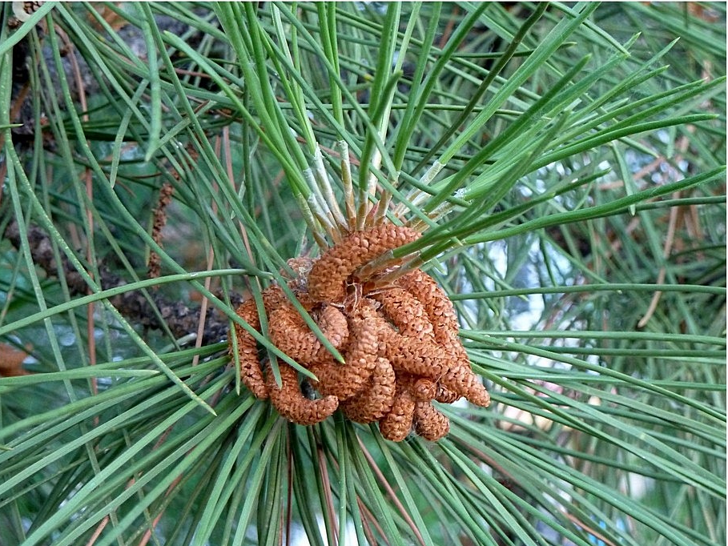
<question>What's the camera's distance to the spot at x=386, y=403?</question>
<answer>roughly 10.0 inches</answer>
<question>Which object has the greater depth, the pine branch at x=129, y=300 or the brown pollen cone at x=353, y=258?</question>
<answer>the pine branch</answer>
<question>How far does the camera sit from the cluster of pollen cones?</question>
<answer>roughly 9.9 inches</answer>
